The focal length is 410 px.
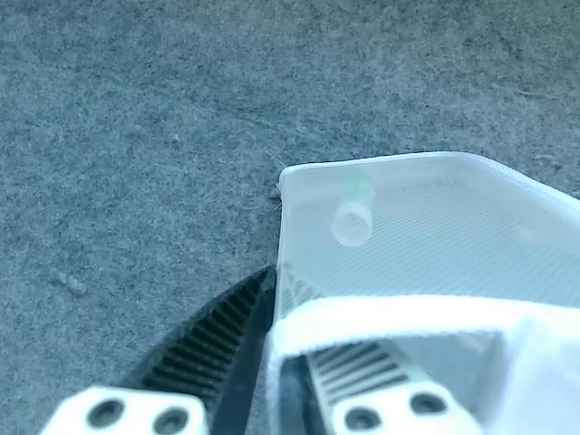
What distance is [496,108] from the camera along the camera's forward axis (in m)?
0.26

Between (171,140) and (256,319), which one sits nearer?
(256,319)

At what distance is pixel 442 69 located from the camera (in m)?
0.27

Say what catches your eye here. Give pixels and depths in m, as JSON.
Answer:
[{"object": "small tube", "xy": [352, 218], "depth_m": 0.244}, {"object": "pouch", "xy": [435, 236], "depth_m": 0.241}]

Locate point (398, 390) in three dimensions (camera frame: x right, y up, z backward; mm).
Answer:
(20, -32, -74)

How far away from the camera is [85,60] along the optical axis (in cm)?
27.6

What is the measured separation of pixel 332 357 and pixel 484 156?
21.9cm

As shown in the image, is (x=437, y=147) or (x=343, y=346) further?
(x=437, y=147)

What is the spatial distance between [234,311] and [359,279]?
0.470ft

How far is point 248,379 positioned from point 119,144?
218mm

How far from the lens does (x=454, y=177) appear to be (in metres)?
0.25

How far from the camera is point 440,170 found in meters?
0.25

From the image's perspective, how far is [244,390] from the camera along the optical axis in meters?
0.10

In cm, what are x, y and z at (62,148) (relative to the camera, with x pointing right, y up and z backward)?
(-15.1, 4.2, -27.7)

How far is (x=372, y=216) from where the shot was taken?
244 mm

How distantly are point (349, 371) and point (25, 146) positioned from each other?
0.28 m

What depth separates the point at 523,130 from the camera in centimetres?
26.2

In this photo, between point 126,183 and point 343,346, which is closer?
point 343,346
